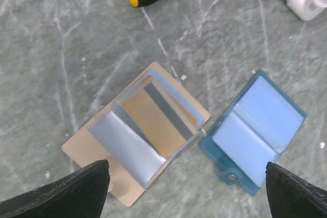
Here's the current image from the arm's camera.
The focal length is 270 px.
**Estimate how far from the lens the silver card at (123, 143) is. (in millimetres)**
325 millimetres

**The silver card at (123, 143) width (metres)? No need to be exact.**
0.04 metres

